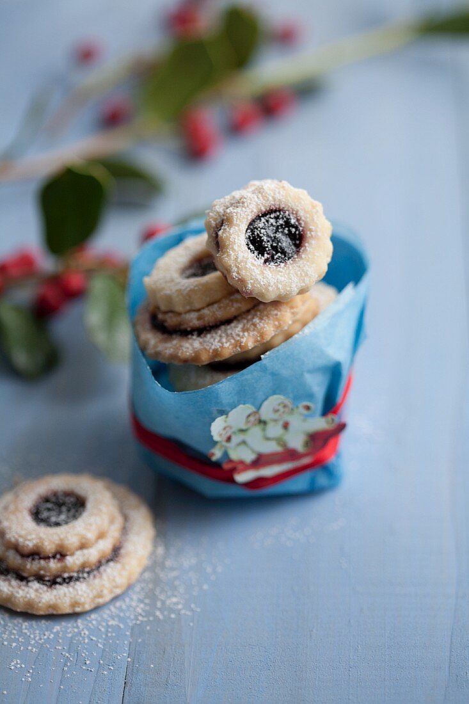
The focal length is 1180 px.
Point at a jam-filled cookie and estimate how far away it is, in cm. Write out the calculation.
Location: (215, 335)
Edge pixels: (140, 346), (309, 298)
Span in pixels = sqrt((309 - 140)^2 + (346 - 298)^2) = 176 px
Physical span: about 5.4 cm
Depth = focal length * physical span / span in pixels = 1180 * 5.4 / 176 = 36.2 cm
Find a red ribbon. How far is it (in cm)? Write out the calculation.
Location: (226, 473)
Edge pixels: (146, 448), (336, 448)
Span in pixels = 336 - 146 = 190 px
Physical span: about 6.4 cm
Depth = focal length * physical span / span in pixels = 1180 * 6.4 / 190 = 39.7 cm
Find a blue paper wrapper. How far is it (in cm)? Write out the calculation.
Location: (253, 394)
Edge pixels: (166, 474), (366, 290)
Span in pixels = sqrt((366 - 166)^2 + (474 - 290)^2) = 272 px
Physical span: about 8.9 cm
Depth = focal length * physical span / span in pixels = 1180 * 8.9 / 272 = 38.6 cm
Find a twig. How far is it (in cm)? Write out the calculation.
Location: (327, 58)
Edge pixels: (233, 89), (420, 27)
Span in pixels = sqrt((420 - 233)^2 + (89 - 27)^2) = 197 px
Physical span: about 10.0 cm
Depth = focal length * physical span / span in pixels = 1180 * 10.0 / 197 = 59.9 cm
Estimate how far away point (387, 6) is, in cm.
64.1
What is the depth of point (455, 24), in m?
0.588
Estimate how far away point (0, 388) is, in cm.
45.0
